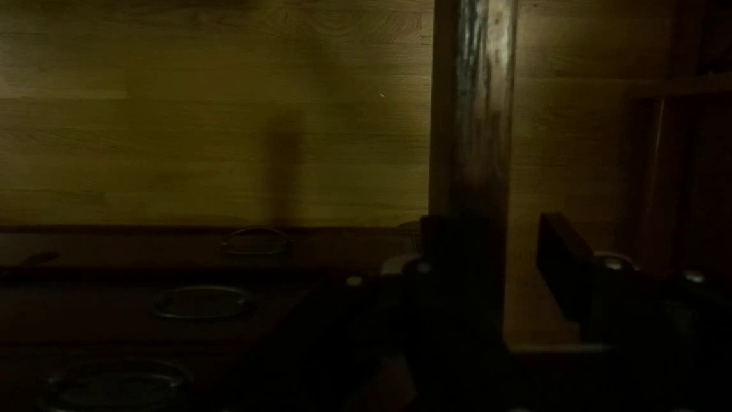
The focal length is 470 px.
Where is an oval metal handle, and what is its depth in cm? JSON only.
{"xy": [242, 301], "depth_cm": 50.8}
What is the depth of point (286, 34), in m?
0.885
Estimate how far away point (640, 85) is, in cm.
91.3
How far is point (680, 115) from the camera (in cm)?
82.9
